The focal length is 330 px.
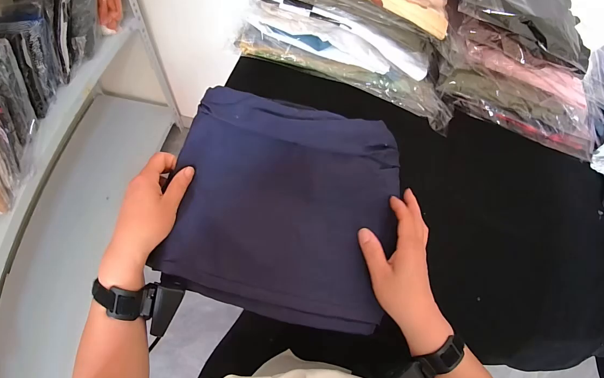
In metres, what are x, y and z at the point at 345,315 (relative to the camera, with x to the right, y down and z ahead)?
(0.051, 0.143, 0.357)

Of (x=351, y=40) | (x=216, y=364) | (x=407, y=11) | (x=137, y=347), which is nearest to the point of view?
(x=137, y=347)

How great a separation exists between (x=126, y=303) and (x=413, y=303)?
306 mm

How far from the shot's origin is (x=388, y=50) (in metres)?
0.461

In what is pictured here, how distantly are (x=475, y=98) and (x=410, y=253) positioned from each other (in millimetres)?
308

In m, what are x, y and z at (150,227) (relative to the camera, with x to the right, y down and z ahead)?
(-0.158, 0.041, 0.322)

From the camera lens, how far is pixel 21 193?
500mm

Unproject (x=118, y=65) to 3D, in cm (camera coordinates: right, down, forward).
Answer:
(-63.5, -43.3, 97.7)

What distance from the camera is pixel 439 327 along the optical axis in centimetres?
32.4

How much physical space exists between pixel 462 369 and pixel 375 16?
1.523 feet

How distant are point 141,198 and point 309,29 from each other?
333mm

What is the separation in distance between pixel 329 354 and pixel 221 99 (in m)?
0.423

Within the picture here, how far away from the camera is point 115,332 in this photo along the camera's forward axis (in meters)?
0.287

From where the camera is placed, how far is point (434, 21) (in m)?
0.386

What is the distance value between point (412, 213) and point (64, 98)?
29.92 inches

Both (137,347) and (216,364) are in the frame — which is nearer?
(137,347)

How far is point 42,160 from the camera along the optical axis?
1.790 feet

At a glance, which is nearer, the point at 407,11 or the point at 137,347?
the point at 137,347

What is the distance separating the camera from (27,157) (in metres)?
0.502

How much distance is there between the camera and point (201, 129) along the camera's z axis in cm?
37.6

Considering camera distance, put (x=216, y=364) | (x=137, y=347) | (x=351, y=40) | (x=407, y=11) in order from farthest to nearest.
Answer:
1. (x=216, y=364)
2. (x=351, y=40)
3. (x=407, y=11)
4. (x=137, y=347)

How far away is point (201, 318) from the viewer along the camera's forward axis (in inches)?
39.48
